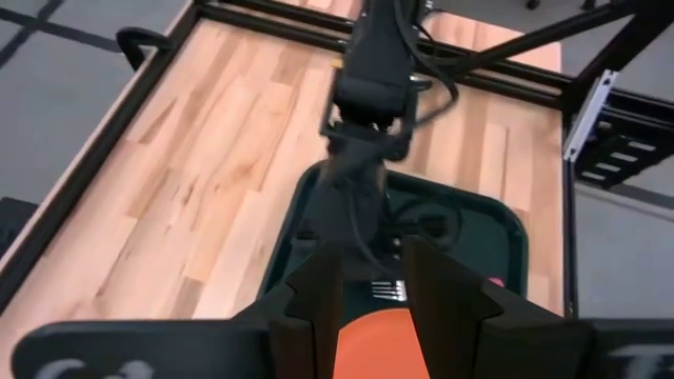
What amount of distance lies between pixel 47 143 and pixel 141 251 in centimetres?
141.4

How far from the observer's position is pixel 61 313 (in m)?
0.437

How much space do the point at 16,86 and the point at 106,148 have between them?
63.12 inches

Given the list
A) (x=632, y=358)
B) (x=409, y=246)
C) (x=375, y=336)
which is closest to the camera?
(x=632, y=358)

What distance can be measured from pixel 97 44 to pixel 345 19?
168.1 cm

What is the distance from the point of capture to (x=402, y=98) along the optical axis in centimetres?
30.7

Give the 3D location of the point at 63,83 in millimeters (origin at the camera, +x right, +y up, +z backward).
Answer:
(-1315, 521, -1603)

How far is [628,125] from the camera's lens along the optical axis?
0.636 m

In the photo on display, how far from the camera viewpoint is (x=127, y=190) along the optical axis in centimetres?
51.3

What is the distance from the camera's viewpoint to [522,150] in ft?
1.972

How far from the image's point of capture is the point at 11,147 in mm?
1425

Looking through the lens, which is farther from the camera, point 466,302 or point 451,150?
point 451,150

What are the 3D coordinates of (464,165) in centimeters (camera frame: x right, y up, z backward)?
(21.1, 4.7, -57.8)

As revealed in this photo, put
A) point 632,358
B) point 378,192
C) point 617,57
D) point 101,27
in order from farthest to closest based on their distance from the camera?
point 101,27, point 617,57, point 378,192, point 632,358

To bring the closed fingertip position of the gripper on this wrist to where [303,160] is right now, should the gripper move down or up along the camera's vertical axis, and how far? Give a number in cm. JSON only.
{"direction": "up", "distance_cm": 7.3}

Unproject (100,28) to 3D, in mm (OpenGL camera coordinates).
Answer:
(-1274, 874, -1792)

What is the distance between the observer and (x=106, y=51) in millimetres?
1714

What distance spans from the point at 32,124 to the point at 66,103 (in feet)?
0.534

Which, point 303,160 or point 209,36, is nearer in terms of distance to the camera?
point 303,160

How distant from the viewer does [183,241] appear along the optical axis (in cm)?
48.8

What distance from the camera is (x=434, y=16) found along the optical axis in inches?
28.75

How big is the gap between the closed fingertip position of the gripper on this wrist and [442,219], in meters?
0.298

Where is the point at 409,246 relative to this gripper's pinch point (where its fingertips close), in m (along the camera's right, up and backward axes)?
(0.010, 0.004, 0.011)

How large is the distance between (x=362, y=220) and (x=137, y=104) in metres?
0.485

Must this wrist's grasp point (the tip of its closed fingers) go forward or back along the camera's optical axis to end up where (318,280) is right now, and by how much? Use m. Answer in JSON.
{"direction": "back", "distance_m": 0.035}

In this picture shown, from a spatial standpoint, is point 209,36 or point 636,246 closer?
point 209,36

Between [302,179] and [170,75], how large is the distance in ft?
1.071
